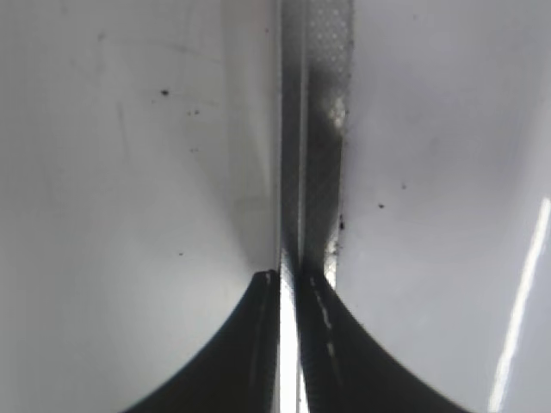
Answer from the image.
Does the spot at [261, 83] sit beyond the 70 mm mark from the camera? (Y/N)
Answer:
Y
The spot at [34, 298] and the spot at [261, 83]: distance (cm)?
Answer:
Looks like 8.7 cm.
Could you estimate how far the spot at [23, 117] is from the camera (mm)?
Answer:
100 mm or so.
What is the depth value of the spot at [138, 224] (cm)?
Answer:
I'd estimate 11.1 cm.
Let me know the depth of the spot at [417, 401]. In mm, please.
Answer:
About 62 mm from the camera.
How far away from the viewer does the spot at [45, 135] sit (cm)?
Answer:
Somewhere near 10.2 cm.
